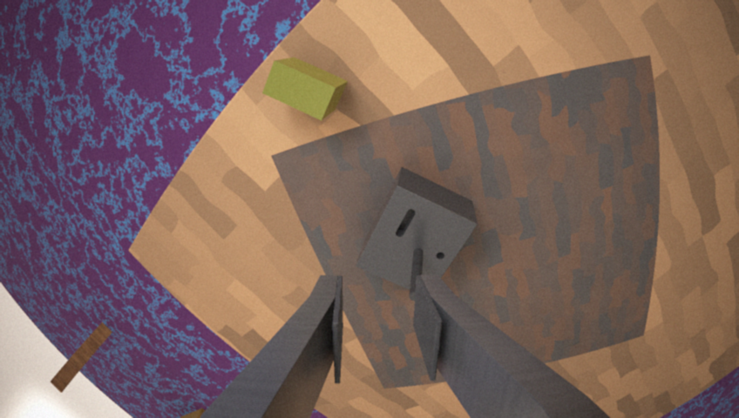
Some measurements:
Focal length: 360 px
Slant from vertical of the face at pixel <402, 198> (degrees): 90 deg
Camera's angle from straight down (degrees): 28 deg
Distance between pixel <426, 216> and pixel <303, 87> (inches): 5.8 in
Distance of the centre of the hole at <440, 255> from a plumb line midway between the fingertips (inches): 3.5 in
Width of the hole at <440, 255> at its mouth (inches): 0.3 in
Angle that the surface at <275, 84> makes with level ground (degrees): 0 deg
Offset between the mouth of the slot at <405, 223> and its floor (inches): 0.5 in
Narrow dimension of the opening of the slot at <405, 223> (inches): 0.3 in
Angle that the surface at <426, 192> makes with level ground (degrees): 90 deg
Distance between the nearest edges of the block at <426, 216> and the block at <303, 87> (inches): 3.2 in
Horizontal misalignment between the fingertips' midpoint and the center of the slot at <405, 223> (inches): 2.0 in
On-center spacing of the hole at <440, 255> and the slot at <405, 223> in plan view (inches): 1.8 in
